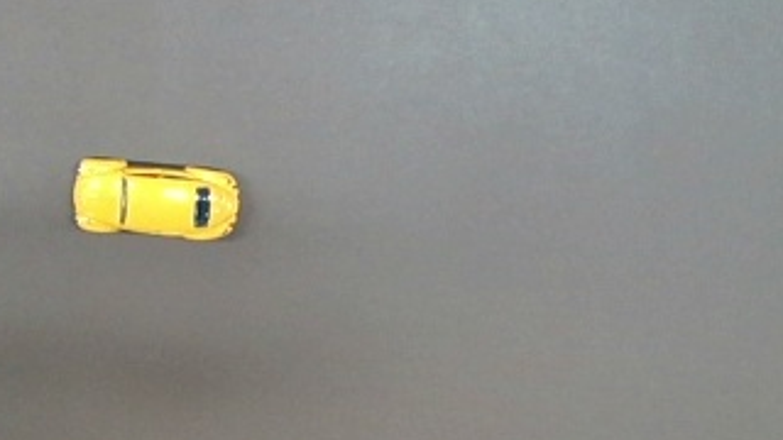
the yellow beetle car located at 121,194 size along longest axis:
0.10 metres
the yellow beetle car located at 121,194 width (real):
0.04 metres
